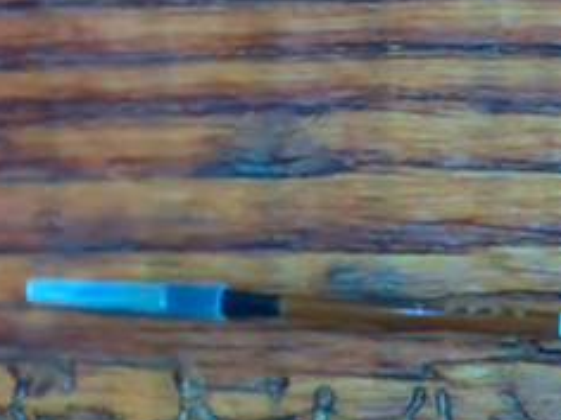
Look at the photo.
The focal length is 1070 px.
Need depth of the surface at (336, 264) from the camera. (in cm) Round it. Digits only.
38
How far does the surface at (341, 79) lie from the point of view of this shot, in cm? Round it. Digits only.
39
the depth at the surface at (34, 376), in cm? Round it. Digits only.
40
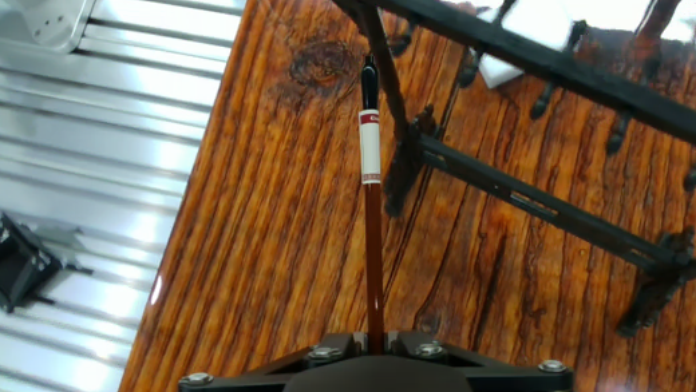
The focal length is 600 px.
Need depth of the surface at (115, 143) from the camera. (in cm) Round it. Digits only.
69
How far does the surface at (620, 42) lie from the point of view of this shot, in cm? Round it. Digits only.
62
the depth at the surface at (529, 280), in cm? Round it. Digits only.
58
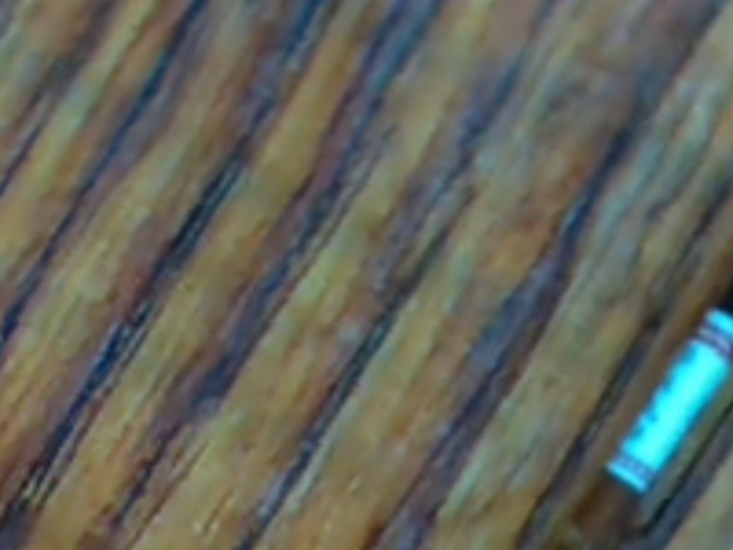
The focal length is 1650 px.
Need depth of the surface at (723, 78) from the camera. (in cm) Round it. Digits only.
33
How far does the surface at (514, 258) lie from the point of view of this shot, in cm? Round it. Digits only.
32
the depth at the surface at (500, 196), in cm? Round it. Digits only.
33
